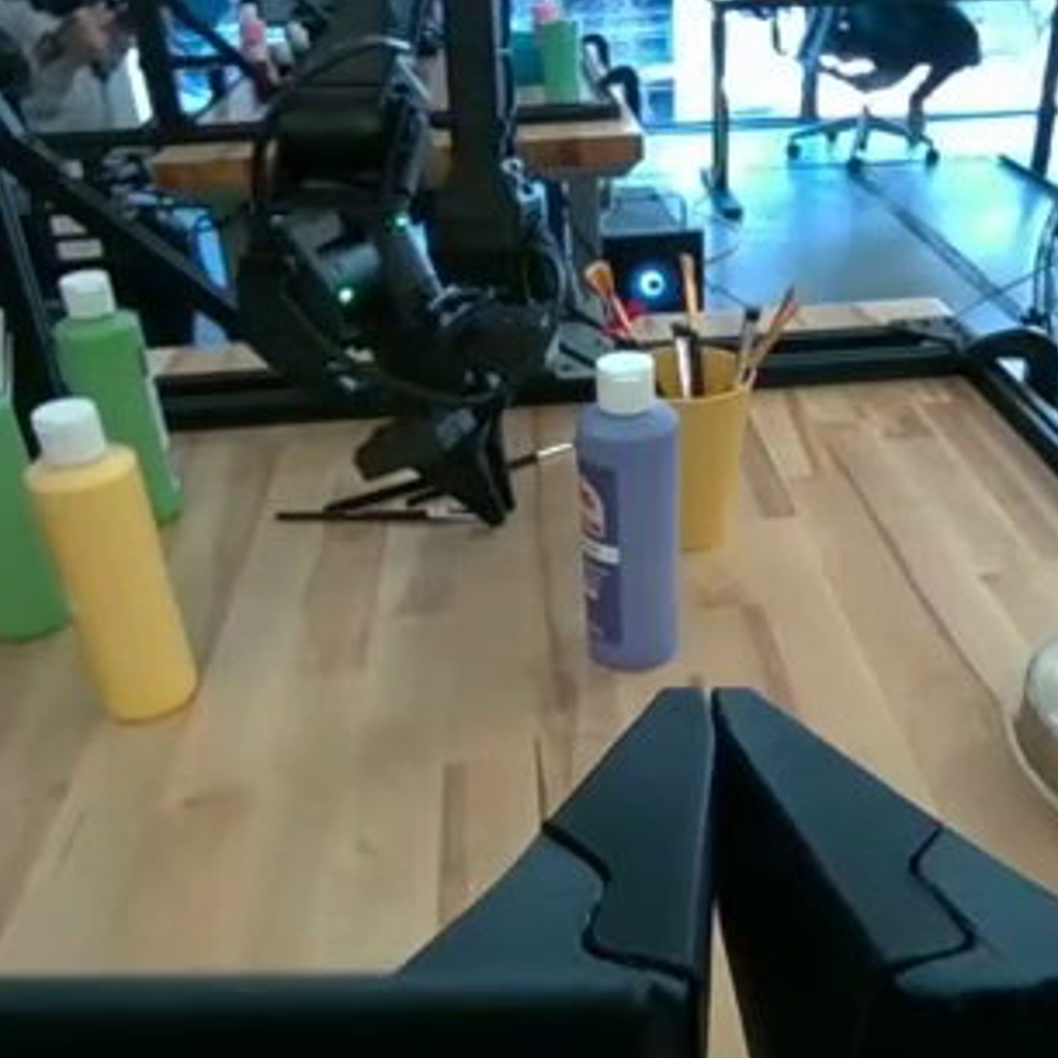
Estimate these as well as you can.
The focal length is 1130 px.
(1) Which border of the frame, left or right, lies nearest the yellow cup at (716, 411)?
Solution: Right.
(2) If a grasp were aimed at the exact centre of this view, on which side of the yellow cup at (716, 411) would the gripper close, right or left?
Solution: Left.
